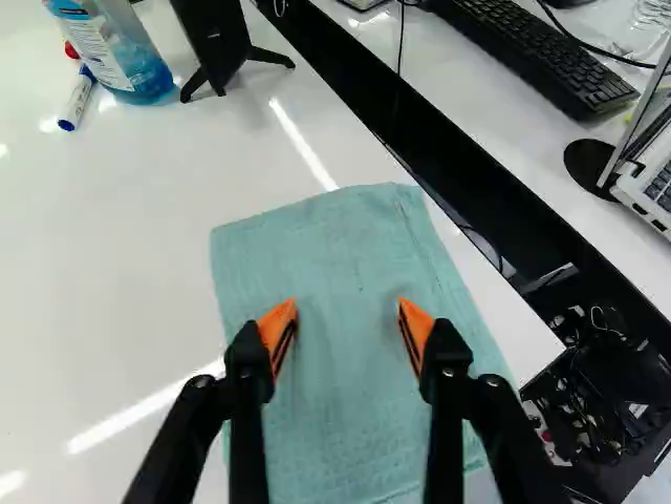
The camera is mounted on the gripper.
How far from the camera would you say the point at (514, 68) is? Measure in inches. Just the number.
13.2
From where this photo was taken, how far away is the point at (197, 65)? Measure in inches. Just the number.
13.5
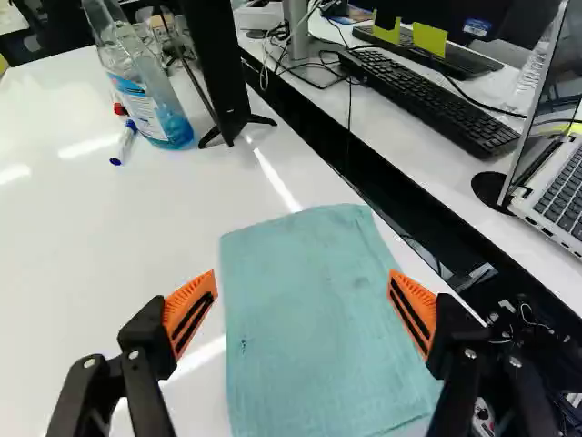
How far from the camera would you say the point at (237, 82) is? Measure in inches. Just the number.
11.8
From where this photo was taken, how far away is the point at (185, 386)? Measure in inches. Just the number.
7.8
